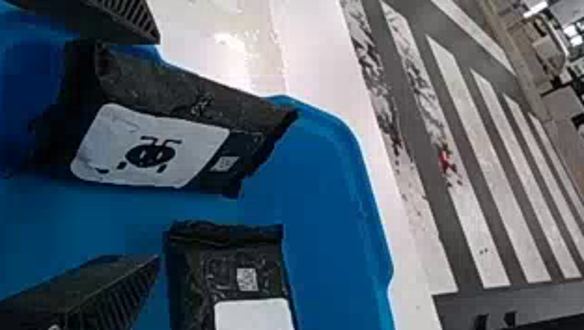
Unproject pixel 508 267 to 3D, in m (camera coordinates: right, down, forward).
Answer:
(1.400, 0.664, 2.600)

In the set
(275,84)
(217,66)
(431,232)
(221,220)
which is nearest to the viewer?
(221,220)

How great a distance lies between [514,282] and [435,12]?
2.975 m

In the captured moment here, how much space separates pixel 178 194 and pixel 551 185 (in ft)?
16.896

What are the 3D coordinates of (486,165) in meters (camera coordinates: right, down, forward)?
(1.551, -0.001, 3.190)

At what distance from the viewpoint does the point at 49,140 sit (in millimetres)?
197

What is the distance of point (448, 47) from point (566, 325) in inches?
132.45

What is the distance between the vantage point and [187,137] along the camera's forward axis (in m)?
0.219

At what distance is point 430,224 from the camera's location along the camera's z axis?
2116mm

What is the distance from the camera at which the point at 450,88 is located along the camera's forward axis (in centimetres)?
344.1

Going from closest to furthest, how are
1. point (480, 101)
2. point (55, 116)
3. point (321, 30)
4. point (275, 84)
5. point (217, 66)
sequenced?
point (55, 116) → point (217, 66) → point (275, 84) → point (321, 30) → point (480, 101)

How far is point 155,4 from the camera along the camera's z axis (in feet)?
1.091

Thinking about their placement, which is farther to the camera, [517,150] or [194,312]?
[517,150]

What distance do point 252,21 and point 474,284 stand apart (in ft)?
7.171

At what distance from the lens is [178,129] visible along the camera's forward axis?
8.29 inches

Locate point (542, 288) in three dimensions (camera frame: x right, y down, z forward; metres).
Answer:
(1.793, 0.883, 2.876)

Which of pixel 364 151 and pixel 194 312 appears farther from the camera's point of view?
pixel 364 151

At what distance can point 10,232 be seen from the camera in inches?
7.72

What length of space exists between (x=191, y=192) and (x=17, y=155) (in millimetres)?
102

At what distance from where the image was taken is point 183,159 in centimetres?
23.4

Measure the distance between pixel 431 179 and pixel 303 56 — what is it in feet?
6.868

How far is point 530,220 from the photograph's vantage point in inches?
133.06
